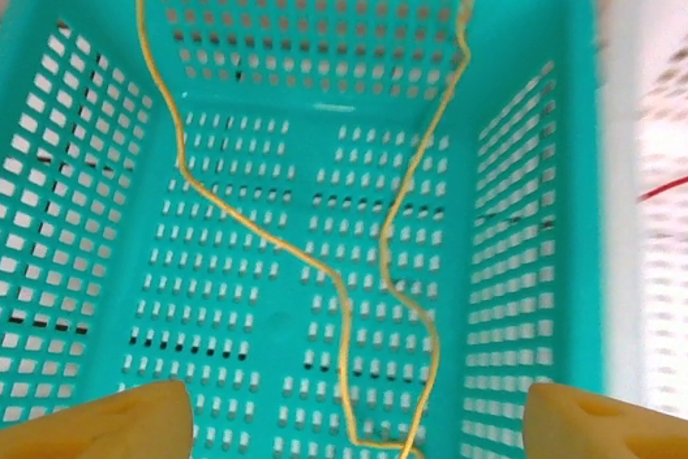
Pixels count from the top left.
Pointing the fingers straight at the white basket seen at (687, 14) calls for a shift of sixteen centimetres to the right and five centimetres up.
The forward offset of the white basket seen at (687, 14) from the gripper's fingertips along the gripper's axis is nineteen centimetres.
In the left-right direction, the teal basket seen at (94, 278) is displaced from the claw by fourteen centimetres to the left.
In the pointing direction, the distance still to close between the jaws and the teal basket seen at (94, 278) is seventeen centimetres.
